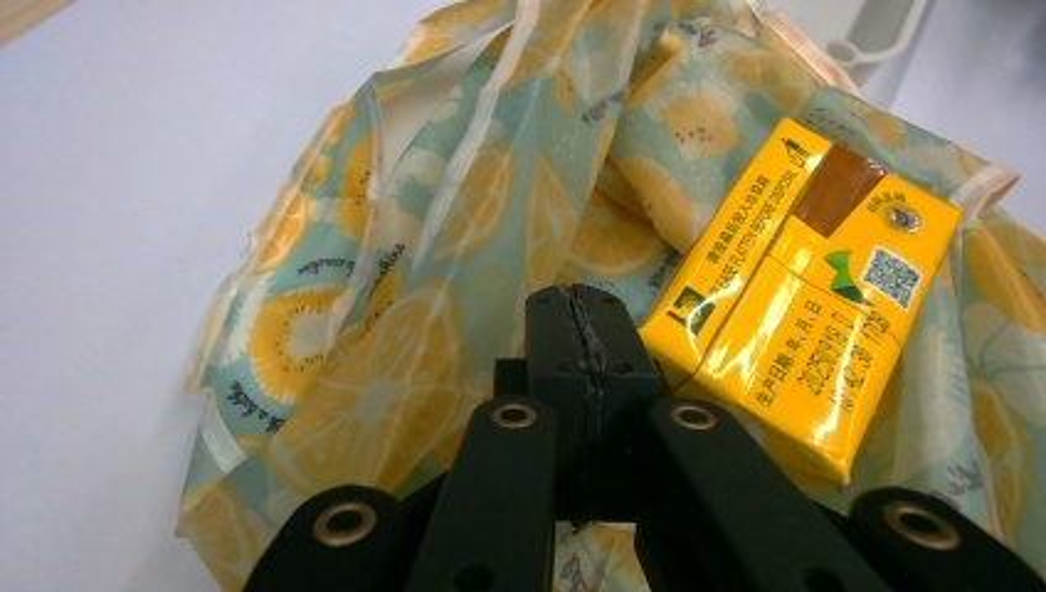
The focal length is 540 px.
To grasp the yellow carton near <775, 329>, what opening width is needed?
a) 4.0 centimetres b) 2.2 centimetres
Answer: a
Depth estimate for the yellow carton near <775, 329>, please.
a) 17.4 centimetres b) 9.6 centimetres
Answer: b
